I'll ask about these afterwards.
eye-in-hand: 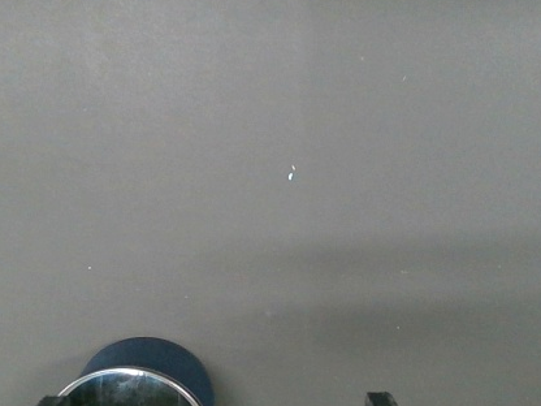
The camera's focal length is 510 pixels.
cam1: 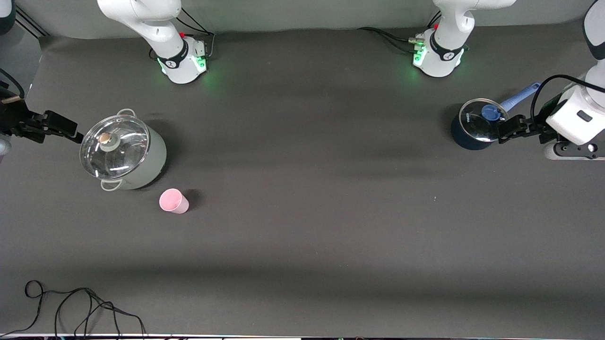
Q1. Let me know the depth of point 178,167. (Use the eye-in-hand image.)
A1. roughly 52.4 centimeters

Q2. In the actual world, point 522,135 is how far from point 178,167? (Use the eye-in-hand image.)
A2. roughly 35.7 centimeters

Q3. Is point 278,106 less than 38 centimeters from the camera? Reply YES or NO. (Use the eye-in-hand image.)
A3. NO

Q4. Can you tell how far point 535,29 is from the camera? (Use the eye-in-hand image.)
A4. roughly 51.7 centimeters

